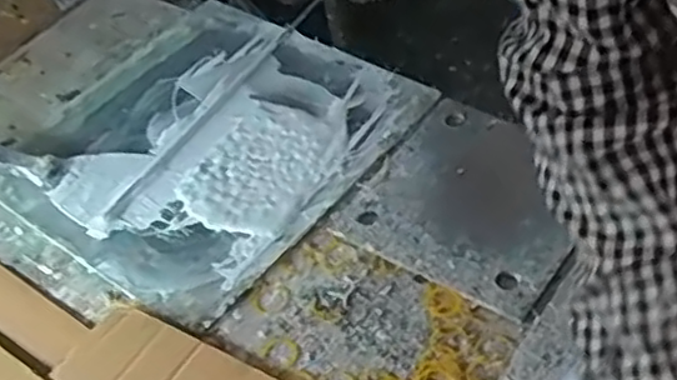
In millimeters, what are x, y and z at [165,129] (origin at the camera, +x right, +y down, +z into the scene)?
(-170, -59, 820)

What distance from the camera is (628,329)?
0.398 meters

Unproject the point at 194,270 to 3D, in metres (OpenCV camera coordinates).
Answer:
(-0.122, 0.069, 0.695)

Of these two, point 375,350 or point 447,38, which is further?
point 447,38

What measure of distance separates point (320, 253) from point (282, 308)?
2.37 inches

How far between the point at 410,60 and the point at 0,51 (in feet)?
3.658

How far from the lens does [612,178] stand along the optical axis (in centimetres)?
38.3

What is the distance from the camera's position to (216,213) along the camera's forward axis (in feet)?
2.396

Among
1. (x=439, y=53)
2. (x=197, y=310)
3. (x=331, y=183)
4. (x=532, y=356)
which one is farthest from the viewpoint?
(x=439, y=53)

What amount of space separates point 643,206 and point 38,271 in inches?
21.47

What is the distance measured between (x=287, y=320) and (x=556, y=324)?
0.213 meters

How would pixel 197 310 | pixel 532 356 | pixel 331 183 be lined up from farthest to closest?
pixel 331 183
pixel 197 310
pixel 532 356

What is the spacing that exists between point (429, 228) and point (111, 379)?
0.277 m

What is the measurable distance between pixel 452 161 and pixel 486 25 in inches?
51.08

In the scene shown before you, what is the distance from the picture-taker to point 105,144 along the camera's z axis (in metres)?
0.828

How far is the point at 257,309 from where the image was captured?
661 mm

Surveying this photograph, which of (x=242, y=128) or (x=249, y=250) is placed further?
(x=242, y=128)

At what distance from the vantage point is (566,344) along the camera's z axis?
57.1 cm

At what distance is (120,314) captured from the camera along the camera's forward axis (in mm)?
672

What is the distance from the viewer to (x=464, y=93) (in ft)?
6.098

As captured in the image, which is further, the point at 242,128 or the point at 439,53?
the point at 439,53

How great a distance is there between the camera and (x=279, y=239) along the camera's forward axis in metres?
0.701

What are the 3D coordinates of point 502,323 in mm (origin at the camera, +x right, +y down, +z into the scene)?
(128, 103, 610)
